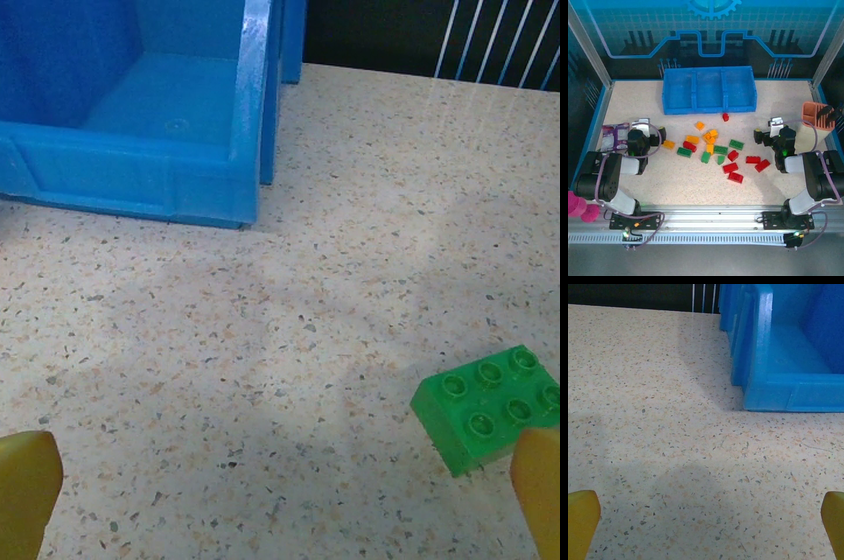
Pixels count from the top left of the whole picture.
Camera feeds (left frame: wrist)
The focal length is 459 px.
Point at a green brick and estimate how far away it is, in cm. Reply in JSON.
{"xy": [495, 407], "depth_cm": 16.3}
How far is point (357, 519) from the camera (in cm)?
15.4
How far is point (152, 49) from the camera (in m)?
0.389
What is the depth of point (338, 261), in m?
0.235
